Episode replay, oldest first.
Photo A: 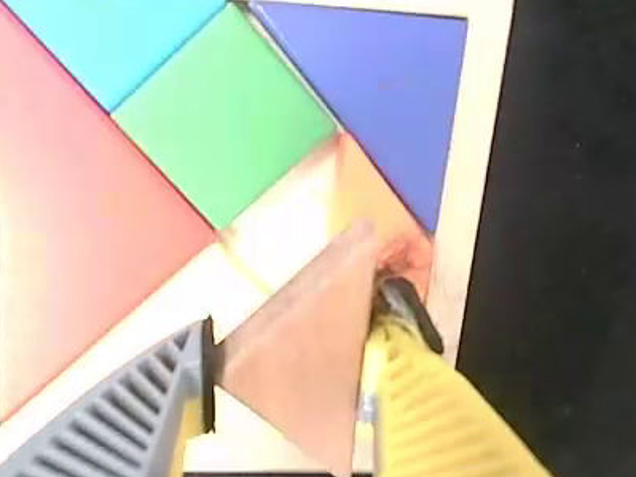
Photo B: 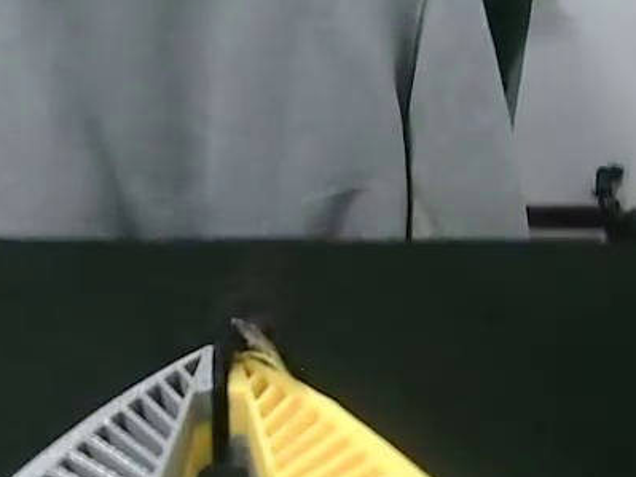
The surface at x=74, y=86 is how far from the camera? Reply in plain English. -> The depth is 0.646 meters.
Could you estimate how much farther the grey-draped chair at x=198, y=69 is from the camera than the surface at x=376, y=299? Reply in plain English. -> The gap is 0.149 meters.
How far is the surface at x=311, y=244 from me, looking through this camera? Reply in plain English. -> 0.561 meters from the camera.
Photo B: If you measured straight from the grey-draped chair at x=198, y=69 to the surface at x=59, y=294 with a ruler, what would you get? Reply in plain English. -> Close to 0.249 meters.
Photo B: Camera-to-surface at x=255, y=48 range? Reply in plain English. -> The surface at x=255, y=48 sits about 0.642 meters away.
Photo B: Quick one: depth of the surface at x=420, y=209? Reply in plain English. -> 0.762 meters from the camera.
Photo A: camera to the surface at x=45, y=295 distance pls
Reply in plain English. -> The depth is 0.160 meters.
